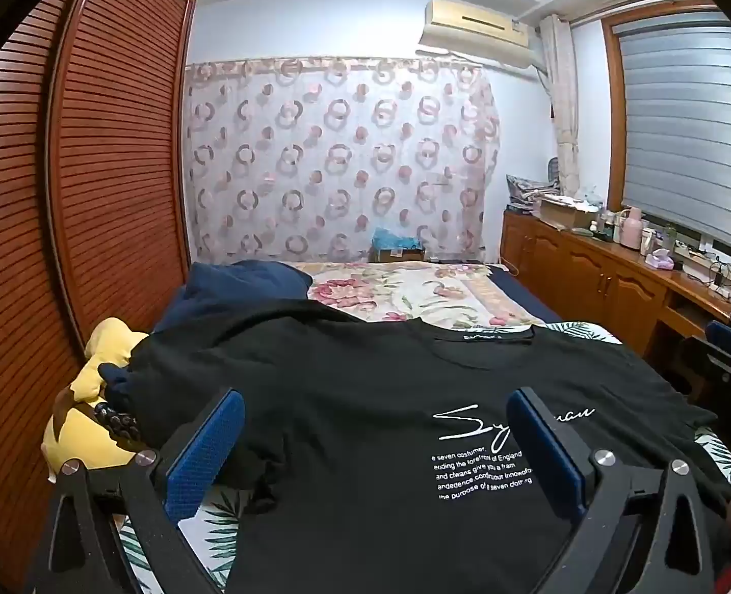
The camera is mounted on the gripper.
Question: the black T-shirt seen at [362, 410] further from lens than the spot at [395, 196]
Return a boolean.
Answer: False

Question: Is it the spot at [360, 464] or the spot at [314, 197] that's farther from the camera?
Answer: The spot at [314, 197]

